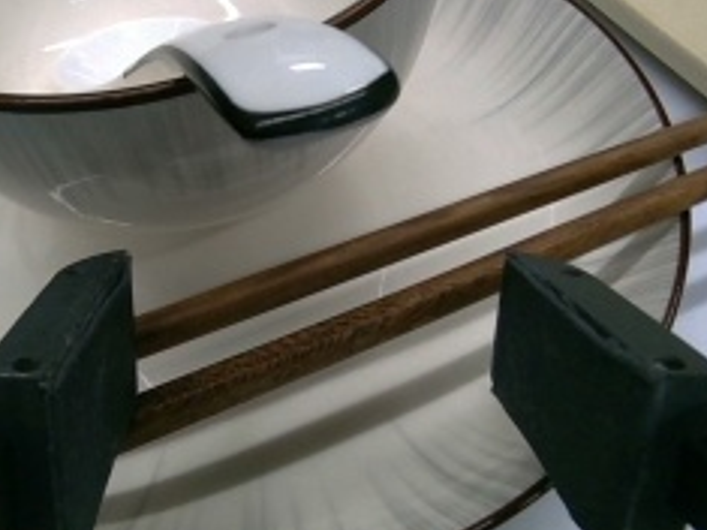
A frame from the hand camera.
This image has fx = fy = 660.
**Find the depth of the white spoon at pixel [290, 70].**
around 6.5 cm

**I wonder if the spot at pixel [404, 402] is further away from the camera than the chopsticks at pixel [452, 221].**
yes

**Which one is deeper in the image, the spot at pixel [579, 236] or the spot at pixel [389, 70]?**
the spot at pixel [579, 236]

